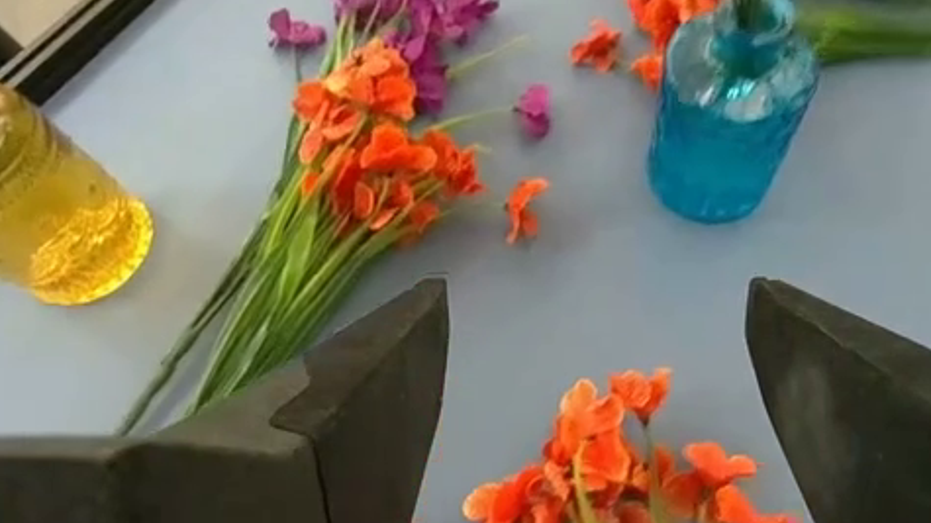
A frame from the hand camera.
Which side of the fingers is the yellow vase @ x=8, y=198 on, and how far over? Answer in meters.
Just about 0.228 m to the left.

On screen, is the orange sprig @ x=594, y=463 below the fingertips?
Yes.

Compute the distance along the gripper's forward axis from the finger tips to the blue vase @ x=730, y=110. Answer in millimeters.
Roughly 151 mm ahead of the tips.

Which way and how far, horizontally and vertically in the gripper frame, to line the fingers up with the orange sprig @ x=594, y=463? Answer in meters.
You'd move 0.009 m to the right and 0.121 m down.

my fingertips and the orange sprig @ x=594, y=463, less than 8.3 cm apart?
No

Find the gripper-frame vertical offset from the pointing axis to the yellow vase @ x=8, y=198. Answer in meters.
In the tool frame, the vertical correction needed to align with the yellow vase @ x=8, y=198 is 0.034 m down.

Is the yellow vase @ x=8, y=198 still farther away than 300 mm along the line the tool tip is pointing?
No

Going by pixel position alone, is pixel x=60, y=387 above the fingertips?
No.

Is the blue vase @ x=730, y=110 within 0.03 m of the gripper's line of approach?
No

